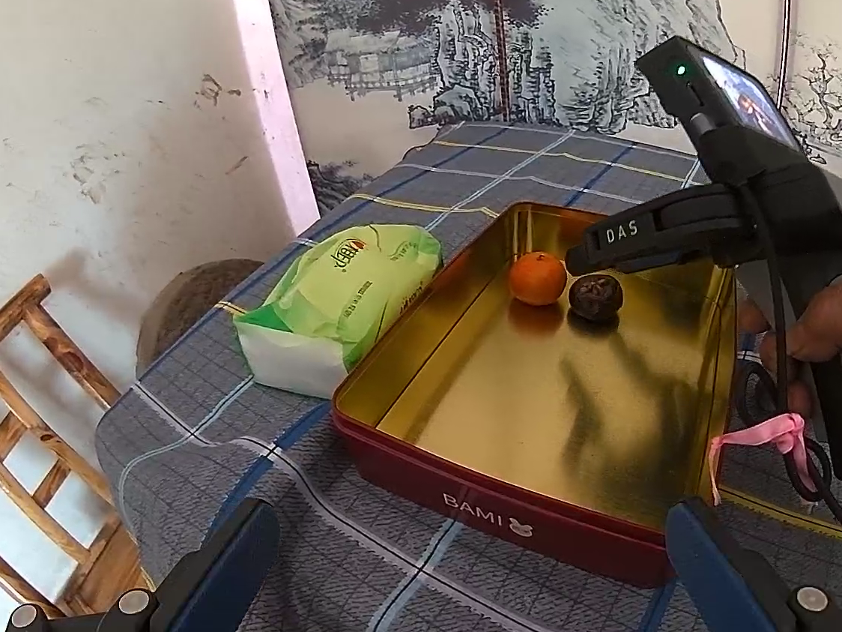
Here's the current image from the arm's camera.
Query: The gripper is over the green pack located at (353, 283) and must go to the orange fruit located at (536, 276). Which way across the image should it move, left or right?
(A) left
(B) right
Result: (B)
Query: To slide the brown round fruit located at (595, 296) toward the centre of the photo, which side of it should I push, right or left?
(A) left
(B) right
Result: (B)
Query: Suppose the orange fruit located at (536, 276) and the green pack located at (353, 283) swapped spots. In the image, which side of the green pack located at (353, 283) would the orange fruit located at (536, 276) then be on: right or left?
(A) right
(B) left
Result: (B)
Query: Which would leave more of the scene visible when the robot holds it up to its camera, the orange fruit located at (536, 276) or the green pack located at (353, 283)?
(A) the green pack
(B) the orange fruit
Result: (B)
